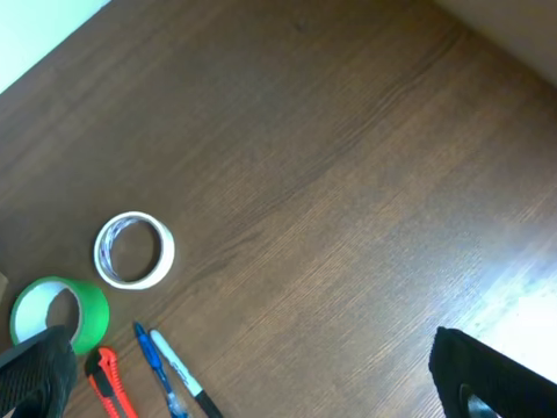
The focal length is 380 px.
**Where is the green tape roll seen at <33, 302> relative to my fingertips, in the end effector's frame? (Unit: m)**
left: 0.257, down: 0.206, forward: 0.272

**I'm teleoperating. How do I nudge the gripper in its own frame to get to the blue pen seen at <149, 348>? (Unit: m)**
left: 0.122, down: 0.249, forward: 0.246

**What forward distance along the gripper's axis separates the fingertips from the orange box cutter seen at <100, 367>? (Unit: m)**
0.238

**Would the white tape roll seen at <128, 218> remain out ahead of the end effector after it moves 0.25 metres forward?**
Yes

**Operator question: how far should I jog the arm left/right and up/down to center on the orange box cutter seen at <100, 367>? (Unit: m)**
left: 0.177, down: 0.269

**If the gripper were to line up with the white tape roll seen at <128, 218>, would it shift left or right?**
left

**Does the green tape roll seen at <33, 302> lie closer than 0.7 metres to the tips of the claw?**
Yes

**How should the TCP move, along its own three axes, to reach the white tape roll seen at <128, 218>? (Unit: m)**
left: 0.157, down: 0.132, forward: 0.339

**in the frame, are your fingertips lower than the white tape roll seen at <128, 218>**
Yes

